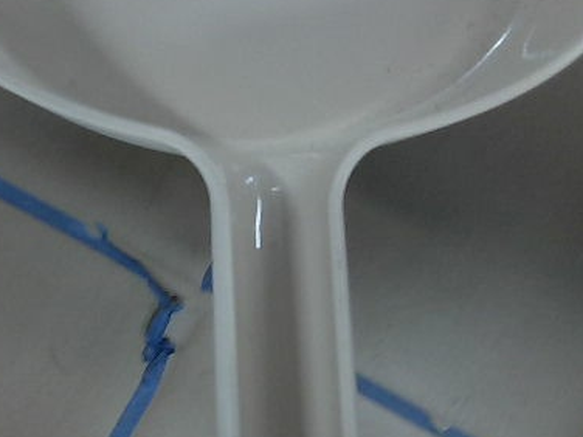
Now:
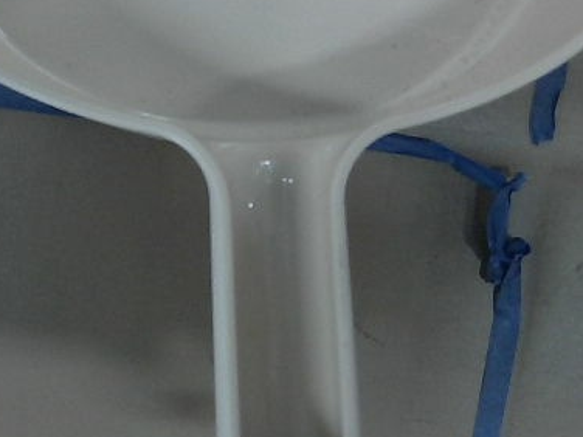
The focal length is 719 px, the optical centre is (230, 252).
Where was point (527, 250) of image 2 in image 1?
[172, 351]
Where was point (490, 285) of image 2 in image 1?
[144, 363]
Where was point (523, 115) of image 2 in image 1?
[202, 270]
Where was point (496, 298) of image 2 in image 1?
[145, 372]
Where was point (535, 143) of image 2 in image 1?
[202, 290]
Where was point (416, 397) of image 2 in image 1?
[72, 413]
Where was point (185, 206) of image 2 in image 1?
out of view
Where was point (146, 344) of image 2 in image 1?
out of view
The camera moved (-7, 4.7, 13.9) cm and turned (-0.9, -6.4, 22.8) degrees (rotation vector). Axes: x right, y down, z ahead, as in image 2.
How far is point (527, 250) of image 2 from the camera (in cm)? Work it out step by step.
Same point in image 1: (172, 351)
Lens distortion: small
With the camera's turn undone = (172, 351) rotated by (0.9, 6.4, -22.8) degrees = (291, 339)
Disparity in x = 291 − 527 = -236 px
Pixels from centre = 291 − 230 = 61 px
Depth = (focal length × move right − pixels from centre × move ahead) ÷ disparity = (719 × (-7) − 61 × 13.9) ÷ (-236) = (-5033 − 847.9) ÷ (-236) = -5880.9 ÷ (-236) = 24.9 cm
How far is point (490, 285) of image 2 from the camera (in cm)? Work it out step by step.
Same point in image 1: (144, 363)
Lens distortion: small
With the camera's turn undone = (144, 363) rotated by (0.9, 6.4, -22.8) degrees = (270, 360)
Disparity in x = 270 − 490 = -220 px
Pixels from centre = 270 − 230 = 40 px
Depth = (focal length × move right − pixels from centre × move ahead) ÷ disparity = (719 × (-7) − 40 × 13.9) ÷ (-220) = (-5033 − 556) ÷ (-220) = -5589 ÷ (-220) = 25.4 cm
